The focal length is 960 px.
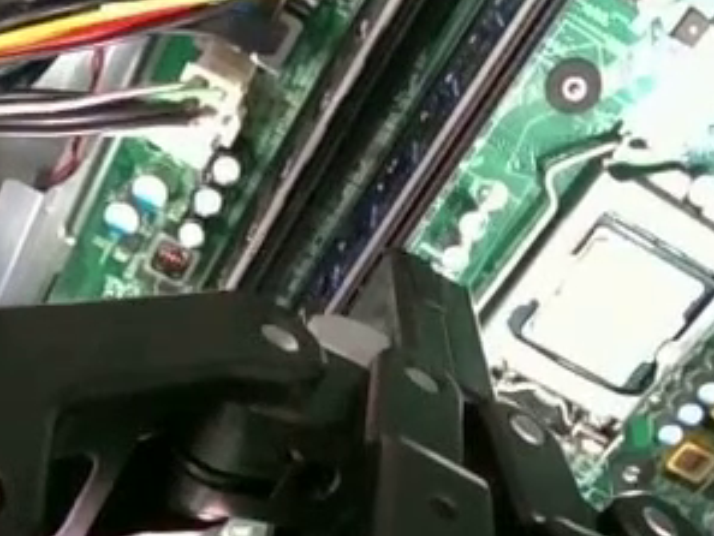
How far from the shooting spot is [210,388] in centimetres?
10.5

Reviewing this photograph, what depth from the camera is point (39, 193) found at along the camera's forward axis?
232 mm

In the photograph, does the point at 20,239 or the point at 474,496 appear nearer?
the point at 474,496

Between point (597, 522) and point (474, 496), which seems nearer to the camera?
point (474, 496)

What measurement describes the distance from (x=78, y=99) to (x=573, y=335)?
0.126 m

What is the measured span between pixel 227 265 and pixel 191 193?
0.018m

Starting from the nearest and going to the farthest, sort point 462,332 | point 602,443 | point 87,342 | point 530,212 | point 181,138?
1. point 87,342
2. point 462,332
3. point 181,138
4. point 530,212
5. point 602,443

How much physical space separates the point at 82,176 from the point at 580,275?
0.398 ft

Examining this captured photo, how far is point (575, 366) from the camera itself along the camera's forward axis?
9.24 inches

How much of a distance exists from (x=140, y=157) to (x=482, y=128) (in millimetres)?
76

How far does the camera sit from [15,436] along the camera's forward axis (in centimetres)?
8.0

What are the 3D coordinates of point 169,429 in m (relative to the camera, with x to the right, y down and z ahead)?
(-0.022, 0.018, 0.108)

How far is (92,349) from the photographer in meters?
0.097

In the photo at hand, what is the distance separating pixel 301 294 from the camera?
0.229 meters

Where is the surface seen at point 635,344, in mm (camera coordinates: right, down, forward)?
(67, 19, 231)

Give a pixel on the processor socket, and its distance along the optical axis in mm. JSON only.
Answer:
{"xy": [621, 301], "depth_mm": 226}

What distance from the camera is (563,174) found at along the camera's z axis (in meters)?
0.219

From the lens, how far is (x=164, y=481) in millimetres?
111
